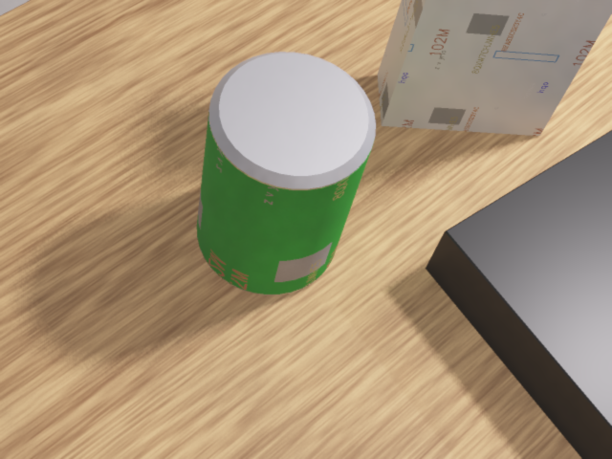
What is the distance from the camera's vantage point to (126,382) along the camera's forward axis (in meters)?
0.49

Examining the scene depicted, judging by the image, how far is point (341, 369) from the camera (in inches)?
20.26

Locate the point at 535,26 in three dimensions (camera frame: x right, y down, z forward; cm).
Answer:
(11.5, -10.2, 52.1)

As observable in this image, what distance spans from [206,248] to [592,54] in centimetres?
28.6

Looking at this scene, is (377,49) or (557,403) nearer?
(557,403)

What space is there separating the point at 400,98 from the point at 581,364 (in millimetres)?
177

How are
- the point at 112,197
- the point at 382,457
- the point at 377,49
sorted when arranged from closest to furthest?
the point at 382,457
the point at 112,197
the point at 377,49

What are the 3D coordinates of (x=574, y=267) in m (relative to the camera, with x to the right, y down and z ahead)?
(0.133, 0.019, 0.515)

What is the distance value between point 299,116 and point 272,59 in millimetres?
32

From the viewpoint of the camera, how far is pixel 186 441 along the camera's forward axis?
0.48 m

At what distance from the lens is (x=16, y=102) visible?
0.56 meters

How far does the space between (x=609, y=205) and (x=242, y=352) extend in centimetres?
20.4

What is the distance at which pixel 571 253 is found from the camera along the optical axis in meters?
0.52

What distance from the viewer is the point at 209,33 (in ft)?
2.00

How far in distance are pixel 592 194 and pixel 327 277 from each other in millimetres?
144

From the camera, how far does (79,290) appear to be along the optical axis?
516 mm

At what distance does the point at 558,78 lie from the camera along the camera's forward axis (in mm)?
559

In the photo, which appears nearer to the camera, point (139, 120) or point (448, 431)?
point (448, 431)

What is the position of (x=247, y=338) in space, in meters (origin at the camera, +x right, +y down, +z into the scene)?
(-0.029, 0.054, 0.515)

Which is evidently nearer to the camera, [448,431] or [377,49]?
[448,431]

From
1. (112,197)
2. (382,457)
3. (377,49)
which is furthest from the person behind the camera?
(377,49)

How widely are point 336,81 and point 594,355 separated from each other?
179 millimetres

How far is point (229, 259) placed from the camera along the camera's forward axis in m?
0.51
